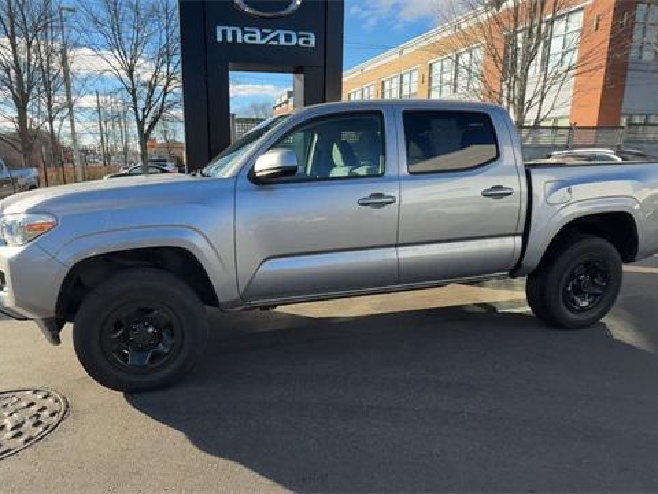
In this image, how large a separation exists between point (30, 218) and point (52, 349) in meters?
1.64

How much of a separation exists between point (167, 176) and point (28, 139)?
17.9 metres

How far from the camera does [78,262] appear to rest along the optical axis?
10.3 feet

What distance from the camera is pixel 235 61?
21.7 ft

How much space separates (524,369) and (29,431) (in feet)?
11.2

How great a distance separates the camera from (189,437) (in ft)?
9.38

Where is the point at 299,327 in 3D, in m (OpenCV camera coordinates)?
(-0.28, 0.78, 4.59)

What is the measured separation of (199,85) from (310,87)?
158cm

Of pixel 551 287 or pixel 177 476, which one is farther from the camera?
pixel 551 287

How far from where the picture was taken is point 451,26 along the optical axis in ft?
55.8

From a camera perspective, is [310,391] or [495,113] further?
[495,113]

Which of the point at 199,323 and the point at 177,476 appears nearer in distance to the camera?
the point at 177,476

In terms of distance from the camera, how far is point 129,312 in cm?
325

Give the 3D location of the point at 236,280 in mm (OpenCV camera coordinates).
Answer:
(-667, 243, 3415)

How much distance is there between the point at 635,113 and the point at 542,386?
90.1 feet

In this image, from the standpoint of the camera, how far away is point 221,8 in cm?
635

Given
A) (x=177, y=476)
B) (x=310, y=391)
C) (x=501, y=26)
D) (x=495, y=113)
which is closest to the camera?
(x=177, y=476)

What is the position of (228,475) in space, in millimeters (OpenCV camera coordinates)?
(-535, 1214, 2516)

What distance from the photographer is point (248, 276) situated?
343cm

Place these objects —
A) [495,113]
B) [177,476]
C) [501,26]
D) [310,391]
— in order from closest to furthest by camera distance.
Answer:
[177,476] < [310,391] < [495,113] < [501,26]

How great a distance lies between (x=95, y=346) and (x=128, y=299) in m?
0.38

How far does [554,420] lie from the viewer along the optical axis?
290cm

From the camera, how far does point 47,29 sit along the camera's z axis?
1711 centimetres
